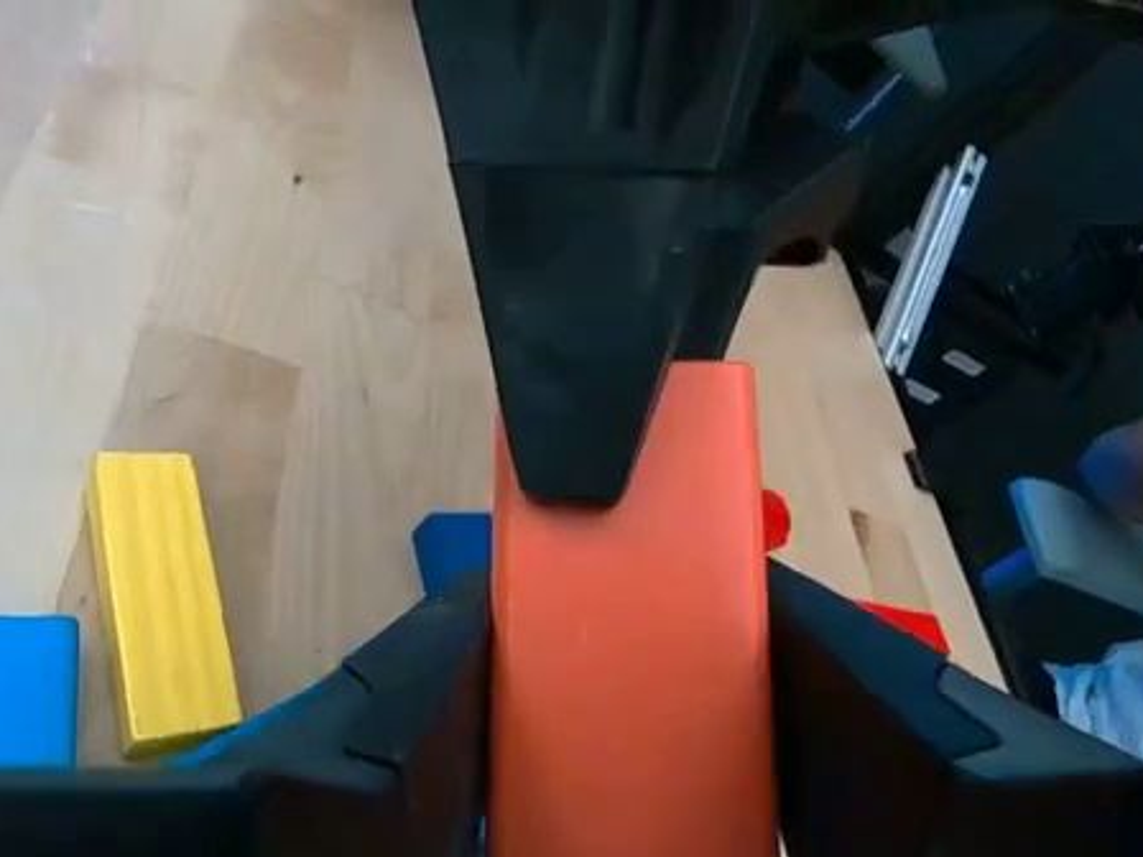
The smooth matt orange block at (x=631, y=827) lies at roughly 81 mm from the camera.
Seen from the camera, the yellow bar at (x=154, y=562) lies at a depth of 196 mm.
From one end to the other, the yellow bar at (x=154, y=562) is roughly 73 mm.
